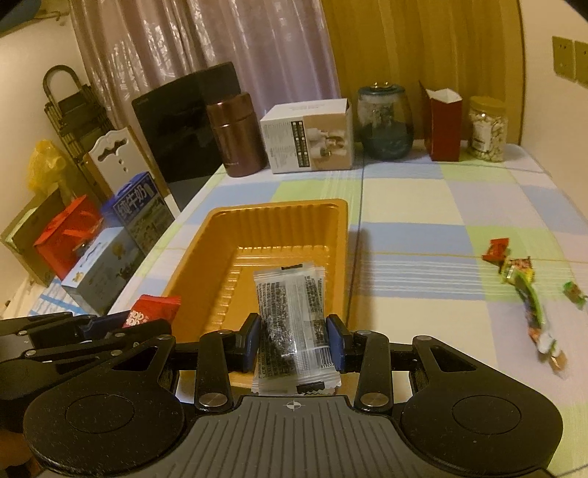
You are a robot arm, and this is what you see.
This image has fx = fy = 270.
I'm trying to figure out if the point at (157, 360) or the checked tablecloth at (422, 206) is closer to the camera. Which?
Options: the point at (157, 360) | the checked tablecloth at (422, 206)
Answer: the point at (157, 360)
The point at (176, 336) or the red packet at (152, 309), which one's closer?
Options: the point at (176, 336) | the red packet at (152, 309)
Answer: the red packet at (152, 309)
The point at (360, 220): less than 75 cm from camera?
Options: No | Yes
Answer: Yes
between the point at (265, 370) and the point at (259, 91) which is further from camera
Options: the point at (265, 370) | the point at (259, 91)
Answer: the point at (259, 91)
